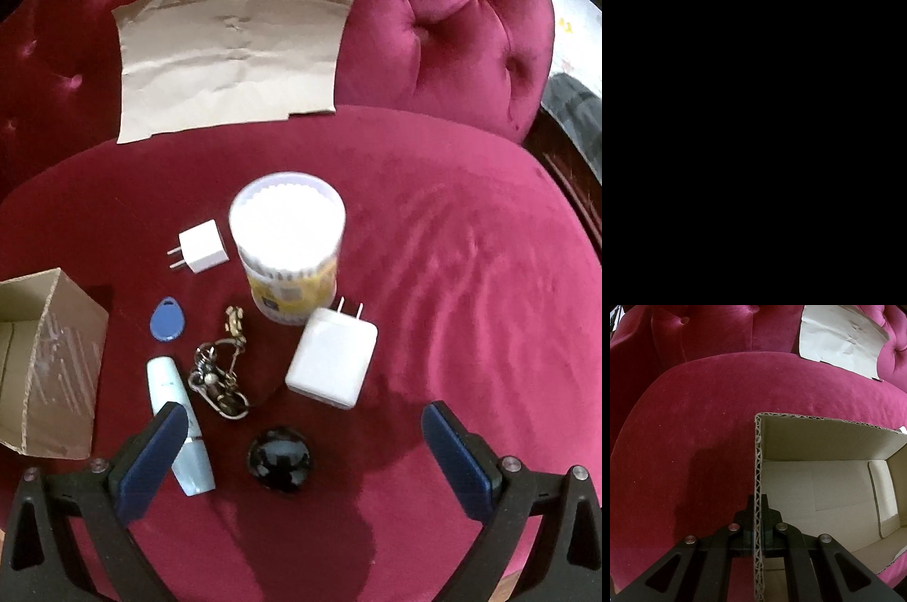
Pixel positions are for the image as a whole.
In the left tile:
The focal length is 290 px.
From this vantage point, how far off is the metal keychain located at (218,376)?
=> ~17.3 cm.
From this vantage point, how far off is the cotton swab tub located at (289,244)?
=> ~13.1 cm.
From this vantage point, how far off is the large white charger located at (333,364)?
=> ~15.7 cm.
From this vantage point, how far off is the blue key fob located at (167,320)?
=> ~19.0 cm.
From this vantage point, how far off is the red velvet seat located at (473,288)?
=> ~20.9 cm.
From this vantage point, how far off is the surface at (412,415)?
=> ~16.7 cm.
